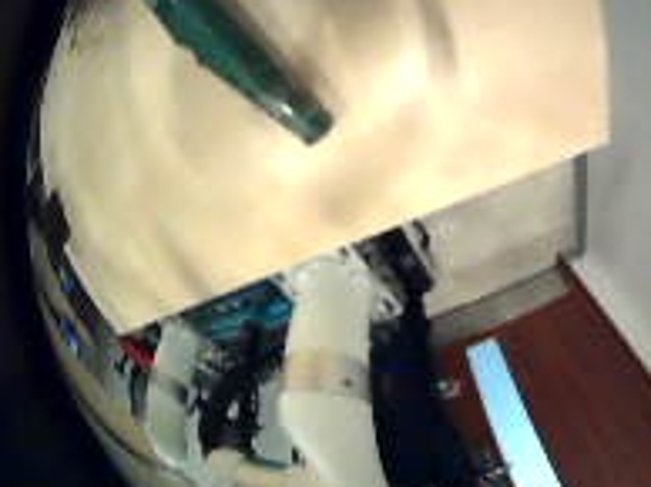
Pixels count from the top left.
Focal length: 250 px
Query: I'm trying to figure out if the surface at (444, 334) or the surface at (484, 233) is closer to the camera. Which? Answer in a sentence.
Result: Looking at the surface at (444, 334) and the surface at (484, 233), the camera sits closer to the surface at (484, 233).
Query: Which sits in front relative to the camera, the surface at (374, 149) or the surface at (313, 267)? Answer in a sentence.
Result: Of the surface at (374, 149) and the surface at (313, 267), nearest the camera position is the surface at (374, 149).
Query: Determine whether the surface at (592, 303) is positioned at a distance of less than 23 inches from the camera. Yes or no?
Result: No
Query: camera to the surface at (505, 256) distance pls
Answer in a sentence.
Result: The distance between the camera and the surface at (505, 256) comes out to 43.8 inches.
Query: How far is the surface at (444, 334) away from the surface at (484, 233)? Answer in a sentence.
Result: Between the surface at (444, 334) and the surface at (484, 233), the distance is 29.2 inches.
Query: How far away does the surface at (639, 377) sit from the point where this was shot? Answer in a sentence.
Result: The depth at the surface at (639, 377) is 17.9 inches.
Query: Distance between the surface at (592, 303) and the surface at (374, 149) please
Answer in a sentence.
Result: The Euclidean distance from the surface at (592, 303) to the surface at (374, 149) measures 54.9 inches.
